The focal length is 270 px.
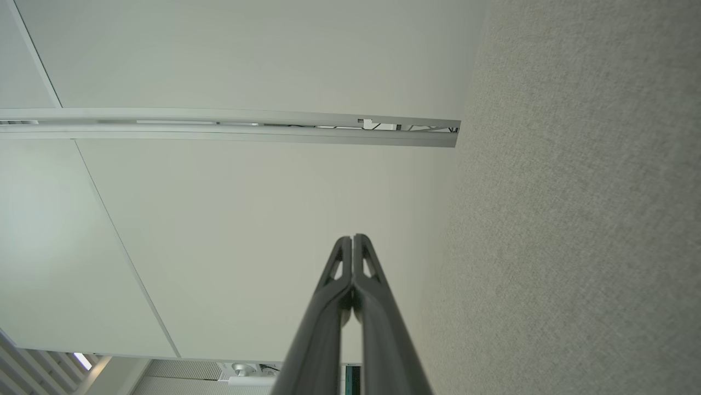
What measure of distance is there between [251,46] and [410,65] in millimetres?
361

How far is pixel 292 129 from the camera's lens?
2.269 ft

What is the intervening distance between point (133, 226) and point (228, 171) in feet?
1.259

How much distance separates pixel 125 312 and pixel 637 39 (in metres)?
1.438

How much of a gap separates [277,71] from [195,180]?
0.378m

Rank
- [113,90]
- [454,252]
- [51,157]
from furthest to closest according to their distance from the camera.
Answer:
[51,157]
[113,90]
[454,252]

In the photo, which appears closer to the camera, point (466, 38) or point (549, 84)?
point (549, 84)

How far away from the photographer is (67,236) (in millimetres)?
860

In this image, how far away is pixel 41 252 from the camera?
0.895m

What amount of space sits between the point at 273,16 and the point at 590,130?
2.111 ft

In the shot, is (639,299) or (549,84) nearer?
(639,299)

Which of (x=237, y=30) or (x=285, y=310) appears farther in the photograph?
(x=285, y=310)

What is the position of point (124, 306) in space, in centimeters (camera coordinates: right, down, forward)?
(-85.4, 34.9, 101.8)

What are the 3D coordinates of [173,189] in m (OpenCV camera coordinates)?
(-0.498, -0.077, 0.774)

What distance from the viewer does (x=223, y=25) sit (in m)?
0.587

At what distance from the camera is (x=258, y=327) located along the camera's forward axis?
105.4 centimetres

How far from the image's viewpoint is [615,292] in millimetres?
132

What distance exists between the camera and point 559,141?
0.176m

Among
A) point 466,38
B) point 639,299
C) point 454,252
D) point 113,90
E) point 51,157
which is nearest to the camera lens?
point 639,299

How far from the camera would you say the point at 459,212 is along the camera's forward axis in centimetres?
34.5

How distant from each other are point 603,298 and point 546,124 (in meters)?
0.121

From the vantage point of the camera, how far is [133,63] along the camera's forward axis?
0.628m

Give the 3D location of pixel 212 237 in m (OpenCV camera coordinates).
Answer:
(-0.423, 0.065, 0.852)
